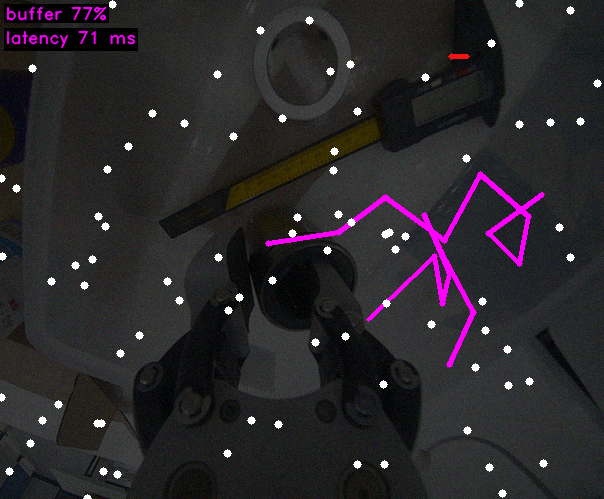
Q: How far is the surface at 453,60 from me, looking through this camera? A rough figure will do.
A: Roughly 4in from the viewpoint.
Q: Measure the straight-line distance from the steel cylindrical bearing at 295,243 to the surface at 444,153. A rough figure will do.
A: Straight line: 5in.
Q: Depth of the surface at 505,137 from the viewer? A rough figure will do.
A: Somewhere near 5in.
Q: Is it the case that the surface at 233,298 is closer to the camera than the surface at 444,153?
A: Yes
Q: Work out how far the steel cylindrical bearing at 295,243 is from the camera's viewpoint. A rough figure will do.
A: Somewhere near 4in.
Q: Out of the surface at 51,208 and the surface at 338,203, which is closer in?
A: Looks like the surface at 51,208.
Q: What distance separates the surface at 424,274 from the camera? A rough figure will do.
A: Close to 8in.
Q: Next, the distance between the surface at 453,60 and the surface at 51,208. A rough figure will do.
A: That's roughly 8in.
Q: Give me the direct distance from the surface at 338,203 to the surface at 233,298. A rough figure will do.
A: My estimate is 4in.
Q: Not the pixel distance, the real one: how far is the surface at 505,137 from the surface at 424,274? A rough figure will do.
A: About 4in, straight-line.
